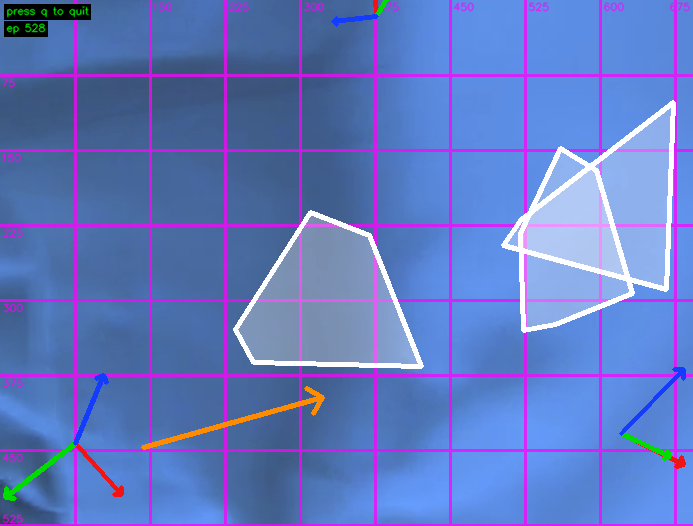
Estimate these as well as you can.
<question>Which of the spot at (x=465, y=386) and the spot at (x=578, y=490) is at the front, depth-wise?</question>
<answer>the spot at (x=578, y=490)</answer>
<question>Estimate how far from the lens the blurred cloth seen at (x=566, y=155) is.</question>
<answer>around 0.189 m</answer>
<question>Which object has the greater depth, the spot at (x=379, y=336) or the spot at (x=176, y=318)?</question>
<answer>the spot at (x=379, y=336)</answer>
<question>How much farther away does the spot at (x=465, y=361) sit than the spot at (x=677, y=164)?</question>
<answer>around 0.062 m</answer>
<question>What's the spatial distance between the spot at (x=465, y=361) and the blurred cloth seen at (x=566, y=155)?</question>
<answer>around 0.070 m</answer>
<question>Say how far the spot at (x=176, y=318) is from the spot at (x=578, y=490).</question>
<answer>around 0.118 m</answer>
